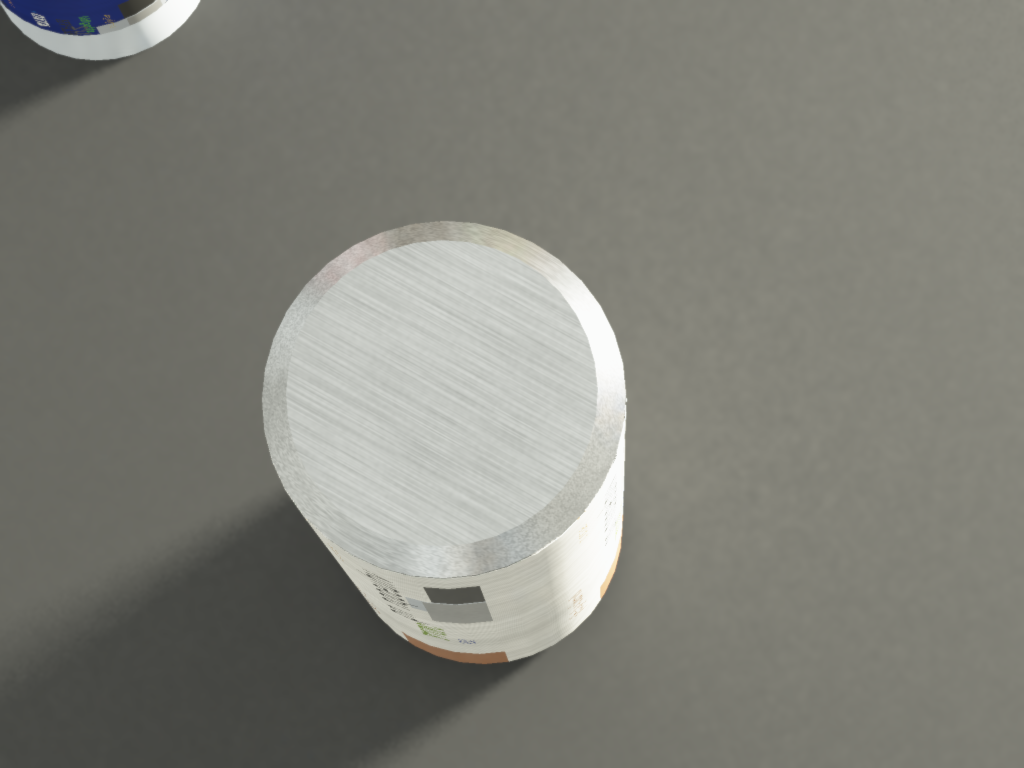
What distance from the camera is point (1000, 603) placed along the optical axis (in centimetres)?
49.5

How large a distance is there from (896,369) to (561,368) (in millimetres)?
151

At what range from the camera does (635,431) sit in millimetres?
505

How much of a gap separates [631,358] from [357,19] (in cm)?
9.0

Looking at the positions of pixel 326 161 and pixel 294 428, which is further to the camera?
pixel 326 161

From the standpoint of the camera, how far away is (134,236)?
517 mm

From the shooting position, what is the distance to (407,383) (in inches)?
14.62

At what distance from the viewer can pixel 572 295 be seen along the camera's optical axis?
37.4cm

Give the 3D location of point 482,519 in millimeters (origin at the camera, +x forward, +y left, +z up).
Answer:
(367, 4, -19)

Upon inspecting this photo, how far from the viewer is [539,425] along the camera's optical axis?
0.37 m

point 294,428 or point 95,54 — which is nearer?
point 294,428

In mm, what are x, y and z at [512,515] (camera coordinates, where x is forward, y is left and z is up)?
(367, 0, -19)

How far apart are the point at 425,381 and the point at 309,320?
19 mm

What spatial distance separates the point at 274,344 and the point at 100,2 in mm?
142

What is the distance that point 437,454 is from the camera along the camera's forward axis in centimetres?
36.9

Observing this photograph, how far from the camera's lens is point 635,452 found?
504mm

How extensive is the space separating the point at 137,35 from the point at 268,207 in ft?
0.14

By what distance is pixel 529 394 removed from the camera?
1.215 feet

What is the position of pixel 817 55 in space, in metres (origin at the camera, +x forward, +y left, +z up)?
(0.519, -0.062, 0.066)

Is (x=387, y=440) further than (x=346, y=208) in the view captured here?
No

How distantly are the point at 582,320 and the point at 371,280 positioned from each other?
31 mm
